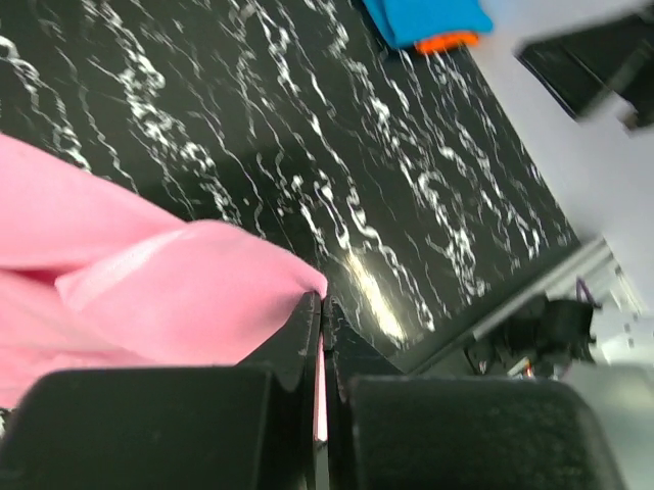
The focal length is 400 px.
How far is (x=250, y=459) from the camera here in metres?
0.04

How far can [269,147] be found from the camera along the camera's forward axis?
0.58 metres

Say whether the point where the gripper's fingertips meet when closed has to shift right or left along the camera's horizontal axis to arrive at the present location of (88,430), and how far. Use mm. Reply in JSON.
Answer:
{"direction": "left", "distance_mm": 17}

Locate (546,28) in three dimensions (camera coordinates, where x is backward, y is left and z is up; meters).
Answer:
(-0.696, -0.384, 0.390)

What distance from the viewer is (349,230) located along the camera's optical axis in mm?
592

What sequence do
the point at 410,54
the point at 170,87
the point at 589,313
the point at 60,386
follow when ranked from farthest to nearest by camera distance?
the point at 410,54
the point at 170,87
the point at 589,313
the point at 60,386

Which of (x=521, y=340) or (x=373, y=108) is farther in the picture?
(x=373, y=108)

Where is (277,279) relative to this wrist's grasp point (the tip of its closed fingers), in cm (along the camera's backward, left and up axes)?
(-1.7, 1.9, 0.7)

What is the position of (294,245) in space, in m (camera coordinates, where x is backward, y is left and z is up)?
(-0.558, 0.047, 0.005)

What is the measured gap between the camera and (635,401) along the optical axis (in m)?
0.70

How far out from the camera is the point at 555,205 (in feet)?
2.47

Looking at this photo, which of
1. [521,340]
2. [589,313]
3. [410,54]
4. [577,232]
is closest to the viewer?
[589,313]

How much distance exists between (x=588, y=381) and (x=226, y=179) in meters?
0.68

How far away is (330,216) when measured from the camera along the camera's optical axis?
586 millimetres

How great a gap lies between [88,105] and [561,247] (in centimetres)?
79.6

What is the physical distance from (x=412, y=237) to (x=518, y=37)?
1.491ft

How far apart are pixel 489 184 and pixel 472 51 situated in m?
0.28

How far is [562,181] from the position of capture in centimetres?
78.2

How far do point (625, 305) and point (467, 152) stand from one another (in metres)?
0.43

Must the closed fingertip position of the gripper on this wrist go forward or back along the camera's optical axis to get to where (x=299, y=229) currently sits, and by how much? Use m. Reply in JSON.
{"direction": "forward", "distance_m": 0.416}

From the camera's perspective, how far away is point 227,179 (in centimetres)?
54.5

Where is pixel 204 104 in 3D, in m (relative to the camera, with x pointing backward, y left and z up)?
(-0.559, 0.174, 0.204)

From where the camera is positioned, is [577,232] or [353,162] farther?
[577,232]

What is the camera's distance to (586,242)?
2.523 ft

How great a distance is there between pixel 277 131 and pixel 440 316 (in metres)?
0.37

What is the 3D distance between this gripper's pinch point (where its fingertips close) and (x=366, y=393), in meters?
0.12
